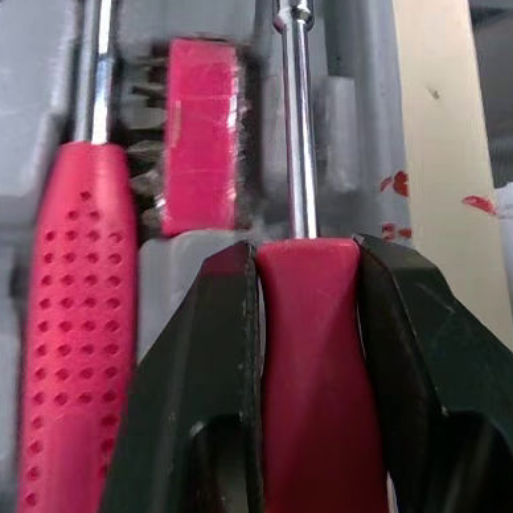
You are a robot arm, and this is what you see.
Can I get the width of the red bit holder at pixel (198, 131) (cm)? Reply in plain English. The breadth of the red bit holder at pixel (198, 131) is about 1.7 cm.
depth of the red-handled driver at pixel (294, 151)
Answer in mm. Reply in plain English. From where the picture was taken, the red-handled driver at pixel (294, 151) is about 108 mm away.
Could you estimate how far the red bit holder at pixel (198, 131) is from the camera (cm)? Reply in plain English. The red bit holder at pixel (198, 131) is at a depth of 11.8 cm.
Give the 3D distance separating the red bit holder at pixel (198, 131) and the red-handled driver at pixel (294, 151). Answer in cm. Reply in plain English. The actual distance between the red bit holder at pixel (198, 131) and the red-handled driver at pixel (294, 151) is close to 2.4 cm.
